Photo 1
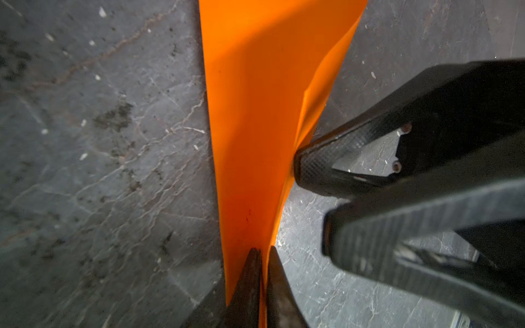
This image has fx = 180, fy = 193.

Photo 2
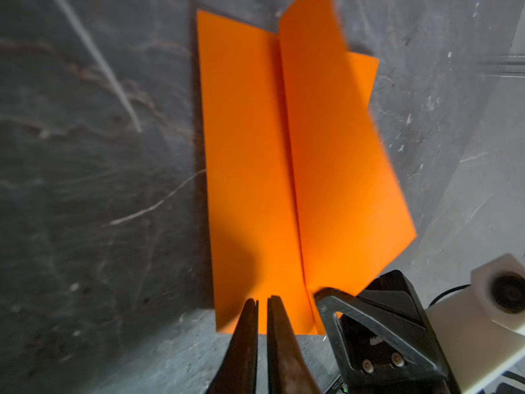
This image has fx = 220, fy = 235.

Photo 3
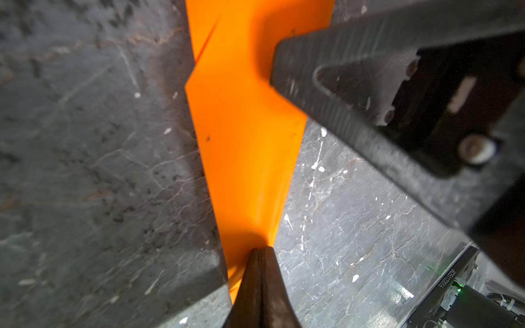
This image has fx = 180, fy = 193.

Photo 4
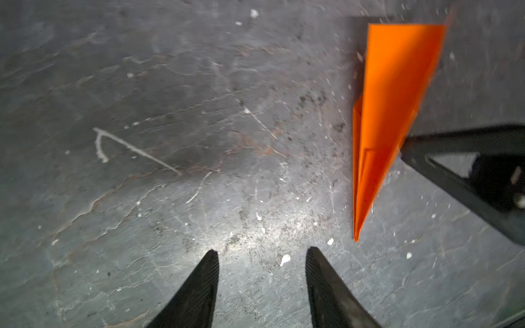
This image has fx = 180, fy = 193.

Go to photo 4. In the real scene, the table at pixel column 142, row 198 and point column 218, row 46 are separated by 134 millimetres, point to point.
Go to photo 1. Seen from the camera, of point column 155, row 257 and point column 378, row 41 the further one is point column 378, row 41.
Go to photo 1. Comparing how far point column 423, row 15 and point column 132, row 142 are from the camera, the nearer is point column 132, row 142.
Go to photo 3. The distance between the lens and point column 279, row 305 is 64 millimetres.
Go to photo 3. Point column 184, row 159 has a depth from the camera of 69 millimetres.
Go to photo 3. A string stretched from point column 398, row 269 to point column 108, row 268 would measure 250 millimetres.
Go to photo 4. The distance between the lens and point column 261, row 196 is 173 millimetres.
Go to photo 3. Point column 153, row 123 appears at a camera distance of 62 millimetres.
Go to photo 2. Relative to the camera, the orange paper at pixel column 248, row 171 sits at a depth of 78 millimetres.
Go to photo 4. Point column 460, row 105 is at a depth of 224 millimetres.
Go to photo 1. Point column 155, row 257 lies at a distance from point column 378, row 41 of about 217 millimetres.
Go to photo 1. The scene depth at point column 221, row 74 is 91 millimetres.
